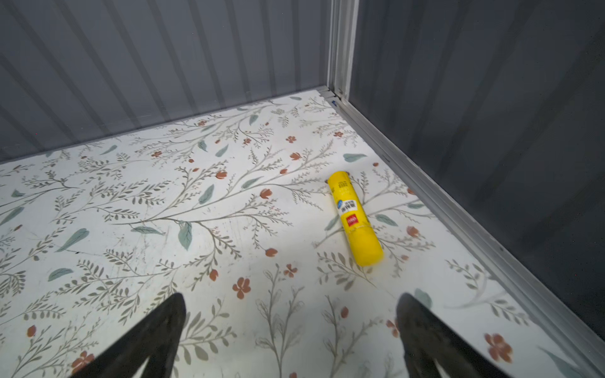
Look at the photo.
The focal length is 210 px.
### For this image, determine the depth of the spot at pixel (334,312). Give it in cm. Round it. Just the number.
17

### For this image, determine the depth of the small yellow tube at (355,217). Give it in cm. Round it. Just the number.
20

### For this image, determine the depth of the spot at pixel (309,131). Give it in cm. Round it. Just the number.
34

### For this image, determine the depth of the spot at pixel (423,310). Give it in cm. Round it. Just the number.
8

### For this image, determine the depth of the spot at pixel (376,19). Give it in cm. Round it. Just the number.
34

